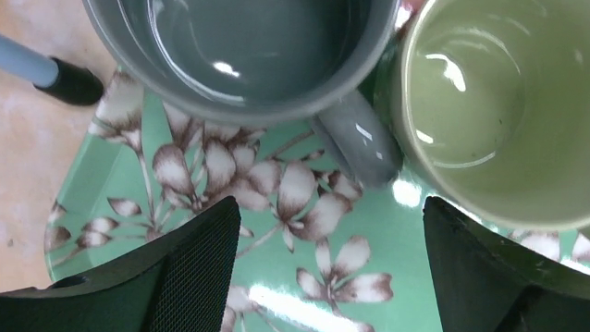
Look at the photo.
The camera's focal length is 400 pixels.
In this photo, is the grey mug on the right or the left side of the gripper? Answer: Left.
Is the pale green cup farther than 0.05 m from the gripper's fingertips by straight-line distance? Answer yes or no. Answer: Yes.
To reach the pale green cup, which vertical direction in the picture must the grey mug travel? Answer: Down.
